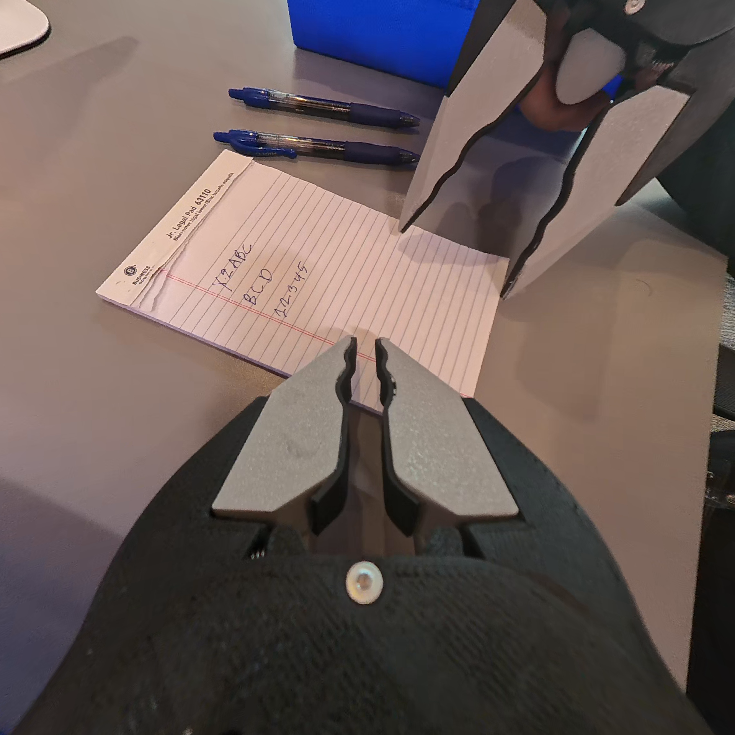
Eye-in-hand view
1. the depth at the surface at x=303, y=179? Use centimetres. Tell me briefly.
The depth of the surface at x=303, y=179 is 21.3 cm.
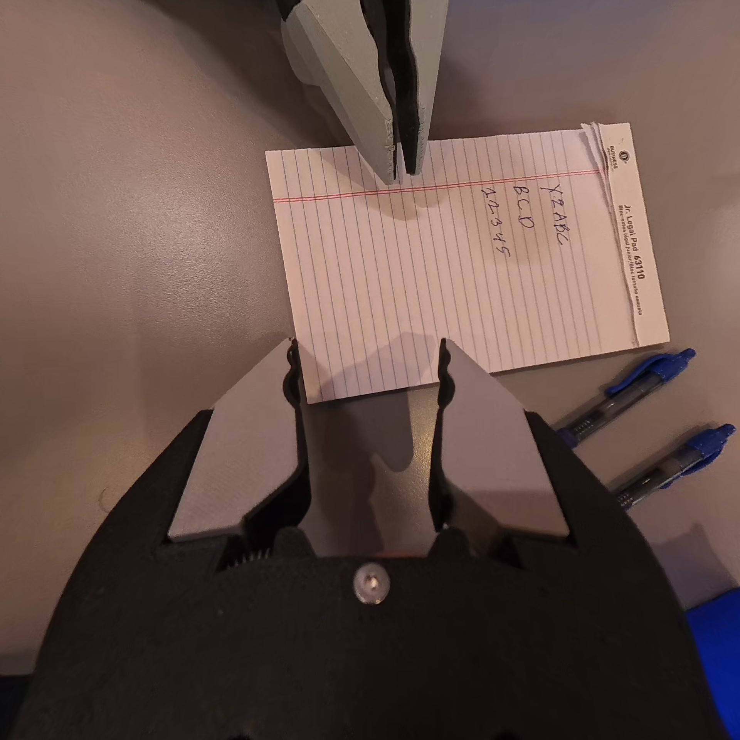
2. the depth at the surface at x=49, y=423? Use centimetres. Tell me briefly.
The depth of the surface at x=49, y=423 is 14.5 cm.
